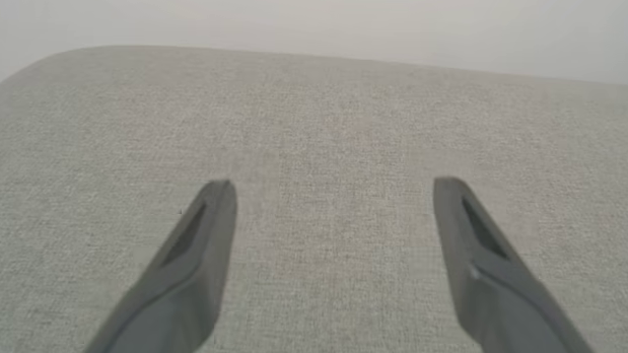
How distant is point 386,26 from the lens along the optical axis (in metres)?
0.683

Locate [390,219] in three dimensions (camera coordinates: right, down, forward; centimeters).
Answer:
(4.5, 2.4, 29.7)

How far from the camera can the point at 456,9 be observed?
0.660 metres

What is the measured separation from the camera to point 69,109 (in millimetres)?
413

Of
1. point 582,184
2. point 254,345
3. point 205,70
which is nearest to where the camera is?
point 254,345

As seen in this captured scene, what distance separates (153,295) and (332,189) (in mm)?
244

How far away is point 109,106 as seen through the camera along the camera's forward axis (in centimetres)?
41.2

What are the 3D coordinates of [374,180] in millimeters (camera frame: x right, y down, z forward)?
(40, 1, 326)

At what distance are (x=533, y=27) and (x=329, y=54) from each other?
0.969 feet

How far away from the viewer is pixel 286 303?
0.256 m

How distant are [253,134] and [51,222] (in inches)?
5.54

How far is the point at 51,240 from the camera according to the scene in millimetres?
289

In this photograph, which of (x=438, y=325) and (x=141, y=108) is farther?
(x=141, y=108)

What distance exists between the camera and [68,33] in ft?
2.388

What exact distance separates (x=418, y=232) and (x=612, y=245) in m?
0.114

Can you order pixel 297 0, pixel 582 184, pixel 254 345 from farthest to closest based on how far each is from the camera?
1. pixel 297 0
2. pixel 582 184
3. pixel 254 345

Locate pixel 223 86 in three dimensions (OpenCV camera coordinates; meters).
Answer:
(-0.079, -0.081, 0.436)

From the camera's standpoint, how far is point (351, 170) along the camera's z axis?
1.092 ft

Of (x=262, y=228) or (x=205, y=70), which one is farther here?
(x=205, y=70)

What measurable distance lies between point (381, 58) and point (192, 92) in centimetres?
36.6

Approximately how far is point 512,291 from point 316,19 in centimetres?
65.8

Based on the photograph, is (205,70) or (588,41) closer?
(205,70)

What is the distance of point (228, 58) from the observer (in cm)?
49.8
